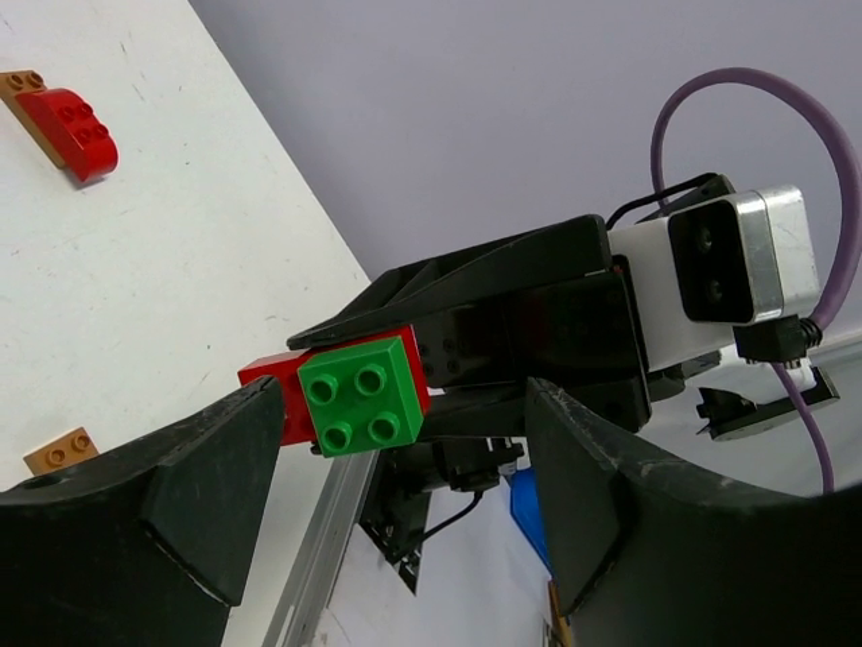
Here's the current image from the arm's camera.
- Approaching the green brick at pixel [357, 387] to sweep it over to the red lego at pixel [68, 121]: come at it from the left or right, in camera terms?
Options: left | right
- right
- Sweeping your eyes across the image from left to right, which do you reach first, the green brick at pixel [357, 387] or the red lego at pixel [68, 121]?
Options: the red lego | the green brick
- the red lego
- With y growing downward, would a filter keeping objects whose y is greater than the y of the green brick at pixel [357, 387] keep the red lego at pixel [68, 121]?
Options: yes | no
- no
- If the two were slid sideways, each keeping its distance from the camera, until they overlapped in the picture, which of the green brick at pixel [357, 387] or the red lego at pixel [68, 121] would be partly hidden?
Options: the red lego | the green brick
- the red lego
